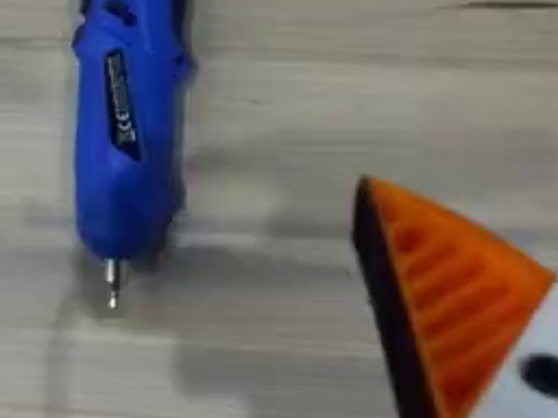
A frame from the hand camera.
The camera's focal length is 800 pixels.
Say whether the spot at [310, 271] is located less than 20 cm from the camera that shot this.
Nope
